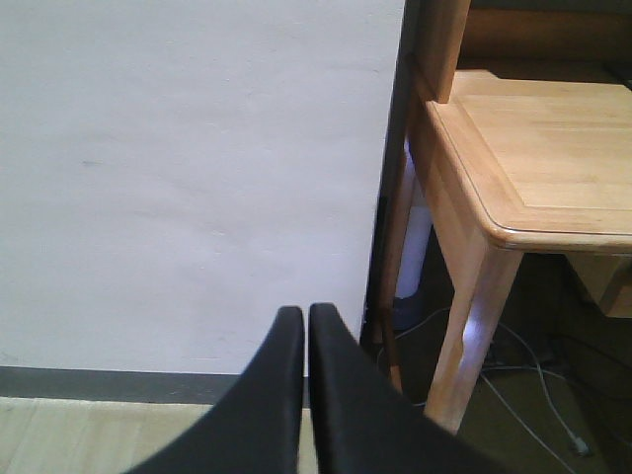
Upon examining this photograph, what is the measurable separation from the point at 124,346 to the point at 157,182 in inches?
16.55

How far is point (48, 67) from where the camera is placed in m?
0.675

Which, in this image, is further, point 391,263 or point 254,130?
point 391,263

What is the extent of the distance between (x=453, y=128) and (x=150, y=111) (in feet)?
1.394

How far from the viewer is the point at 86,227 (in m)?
0.838

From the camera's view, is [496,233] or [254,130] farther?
[254,130]

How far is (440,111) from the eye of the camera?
26.94 inches

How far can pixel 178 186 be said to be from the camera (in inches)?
30.94

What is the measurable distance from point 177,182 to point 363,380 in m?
0.735

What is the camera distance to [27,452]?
1004 mm

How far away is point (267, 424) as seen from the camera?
7.0cm

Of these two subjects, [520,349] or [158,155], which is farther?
[520,349]

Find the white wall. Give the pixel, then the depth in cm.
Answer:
(189,178), 77.7 cm

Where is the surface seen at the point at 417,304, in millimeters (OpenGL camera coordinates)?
(313, -248, -1364)

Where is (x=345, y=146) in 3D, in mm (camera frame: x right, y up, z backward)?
(61, 105, -740)

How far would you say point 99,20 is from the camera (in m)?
0.637

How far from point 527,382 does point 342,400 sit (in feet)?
4.336

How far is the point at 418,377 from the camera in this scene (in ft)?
4.005
